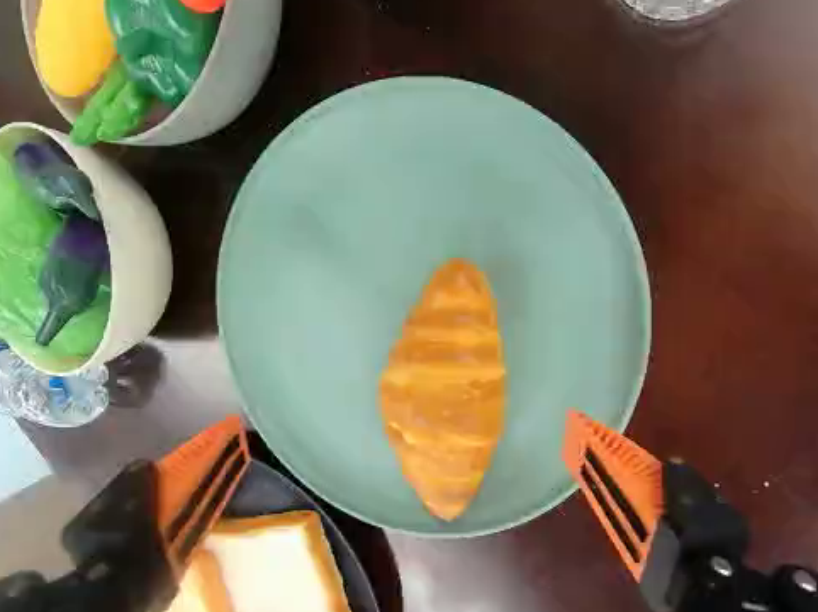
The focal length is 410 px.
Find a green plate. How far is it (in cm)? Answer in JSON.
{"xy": [306, 243], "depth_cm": 24.2}
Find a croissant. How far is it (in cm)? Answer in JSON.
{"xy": [442, 390], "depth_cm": 19.3}
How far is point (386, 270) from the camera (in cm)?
23.1
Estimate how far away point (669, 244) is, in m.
0.184
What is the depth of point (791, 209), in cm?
16.5
